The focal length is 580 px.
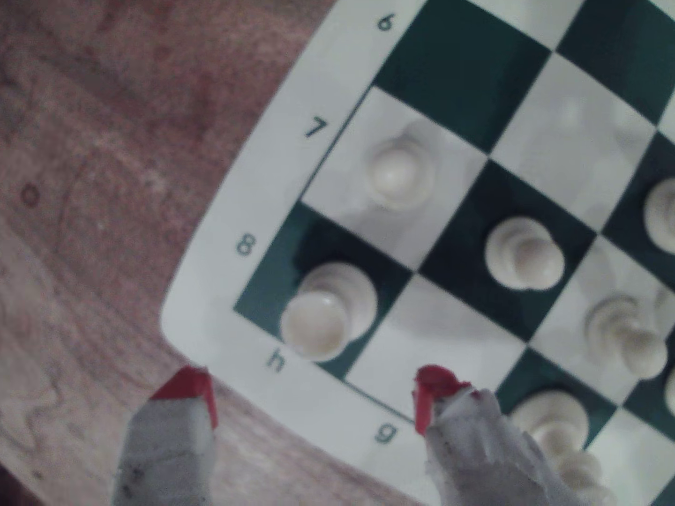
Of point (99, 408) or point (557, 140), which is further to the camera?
point (99, 408)

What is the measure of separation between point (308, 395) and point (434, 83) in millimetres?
92

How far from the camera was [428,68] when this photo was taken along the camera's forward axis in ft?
0.47

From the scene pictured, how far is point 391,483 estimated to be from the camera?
15.9cm

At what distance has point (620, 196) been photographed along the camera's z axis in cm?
14.0

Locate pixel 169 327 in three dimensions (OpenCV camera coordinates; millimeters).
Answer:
(-49, 22, 163)

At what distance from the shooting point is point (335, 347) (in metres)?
0.12

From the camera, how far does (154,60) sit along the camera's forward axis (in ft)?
0.51

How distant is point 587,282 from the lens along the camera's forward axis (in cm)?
14.4

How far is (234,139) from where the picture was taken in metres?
0.15

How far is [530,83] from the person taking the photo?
140 mm

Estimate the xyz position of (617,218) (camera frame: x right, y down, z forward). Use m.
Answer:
(0.075, -0.010, 0.141)

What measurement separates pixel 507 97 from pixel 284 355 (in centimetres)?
9.3

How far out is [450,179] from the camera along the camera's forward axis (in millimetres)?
147

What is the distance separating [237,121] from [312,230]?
0.121 feet

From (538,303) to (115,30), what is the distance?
150 mm

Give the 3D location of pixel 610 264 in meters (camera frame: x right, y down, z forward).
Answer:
(0.074, 0.003, 0.142)

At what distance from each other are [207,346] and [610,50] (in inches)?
5.62

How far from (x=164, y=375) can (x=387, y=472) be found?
7.3 centimetres

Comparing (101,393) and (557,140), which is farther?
(101,393)
